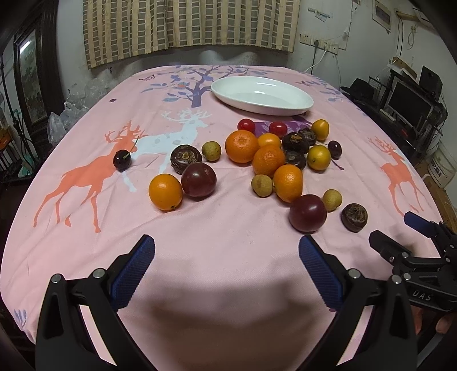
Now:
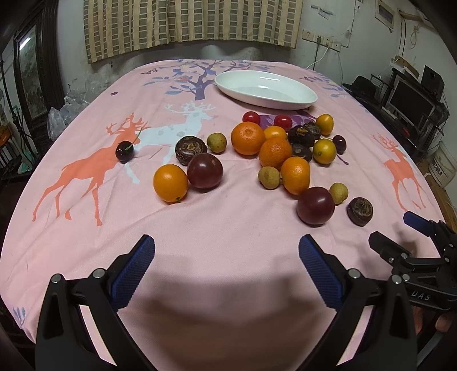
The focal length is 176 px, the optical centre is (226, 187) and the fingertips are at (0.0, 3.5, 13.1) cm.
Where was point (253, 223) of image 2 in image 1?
[246, 231]
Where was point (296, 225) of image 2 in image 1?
[289, 232]
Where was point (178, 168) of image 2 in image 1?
[172, 177]
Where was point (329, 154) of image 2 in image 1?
[323, 160]
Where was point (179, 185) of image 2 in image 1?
[174, 194]
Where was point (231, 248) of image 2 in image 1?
[226, 254]
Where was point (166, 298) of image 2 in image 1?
[166, 301]
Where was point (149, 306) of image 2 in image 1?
[149, 309]
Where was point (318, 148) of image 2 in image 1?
[312, 154]
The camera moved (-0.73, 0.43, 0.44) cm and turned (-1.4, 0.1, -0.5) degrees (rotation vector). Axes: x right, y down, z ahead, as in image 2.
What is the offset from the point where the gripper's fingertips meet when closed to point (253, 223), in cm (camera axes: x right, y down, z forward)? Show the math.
Match in image 1: (246, 231)
Lens distortion: small
Corrected for the turn = (246, 231) rotated by (1.4, -0.1, 0.5) degrees = (245, 227)
Shift in x = 245 - 253 = -8 px, too small to triangulate
Estimated depth ≈ 16.9 cm
Right of the camera = (x - centre x) × depth / focal length = (253 - 226) × 16.9 / 176 = 2.6 cm
Down from the camera = (y - centre y) × depth / focal length = (223 - 187) × 16.9 / 176 = 3.5 cm
From the fingertips = (right, down, depth) - fingertips = (2.6, 3.5, 16.9) - (0.0, 3.5, 13.1) = (2.6, 0.0, 3.8) cm
Between the fingers? no
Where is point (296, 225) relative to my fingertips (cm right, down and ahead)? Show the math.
Match in image 1: (289, 232)
Lens distortion: small
Corrected for the turn = (289, 232) rotated by (1.4, -0.1, 0.5) degrees = (288, 228)
Shift in x = 288 - 296 = -8 px, too small to triangulate
Estimated depth ≈ 16.8 cm
Right of the camera ≈ 7.3 cm
Down from the camera ≈ 3.9 cm
From the fingertips = (right, down, depth) - fingertips = (7.3, 3.9, 16.8) - (0.0, 3.5, 13.1) = (7.3, 0.4, 3.7) cm
Between the fingers? no
